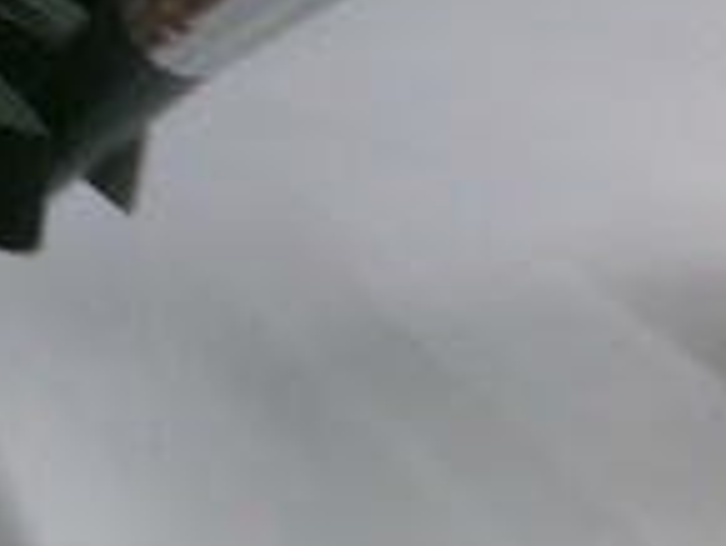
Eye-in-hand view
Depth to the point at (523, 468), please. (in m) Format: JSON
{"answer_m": 0.269}
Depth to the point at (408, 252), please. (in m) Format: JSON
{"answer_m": 0.347}
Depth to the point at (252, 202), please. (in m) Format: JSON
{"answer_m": 0.376}
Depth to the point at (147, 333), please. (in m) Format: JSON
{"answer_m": 0.317}
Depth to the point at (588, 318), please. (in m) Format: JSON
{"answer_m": 0.315}
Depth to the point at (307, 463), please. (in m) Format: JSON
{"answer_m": 0.271}
